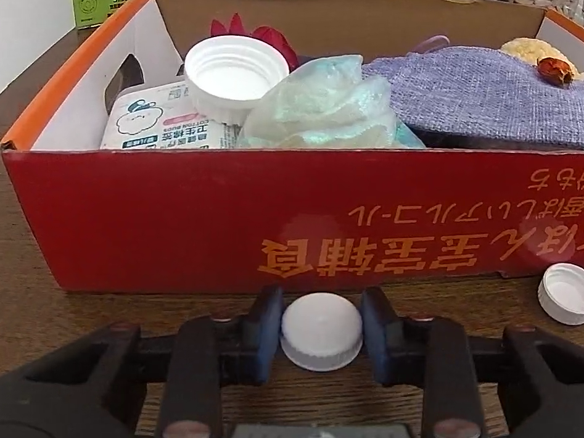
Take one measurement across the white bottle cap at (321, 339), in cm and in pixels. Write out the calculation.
Real size ≈ 2.6 cm
Endpoints: (321, 292), (321, 372)
Size in the image = 372 - 292 = 80 px
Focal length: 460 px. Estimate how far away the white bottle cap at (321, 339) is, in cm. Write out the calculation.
Depth = focal length × real size / size in the image = 460 × 2.6 / 80 = 14.9 cm
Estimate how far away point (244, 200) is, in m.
0.14
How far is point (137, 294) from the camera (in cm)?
17.2
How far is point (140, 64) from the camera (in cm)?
25.9
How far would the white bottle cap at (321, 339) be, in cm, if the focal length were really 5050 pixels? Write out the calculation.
Depth = focal length × real size / size in the image = 5050 × 2.6 / 80 = 164.1 cm
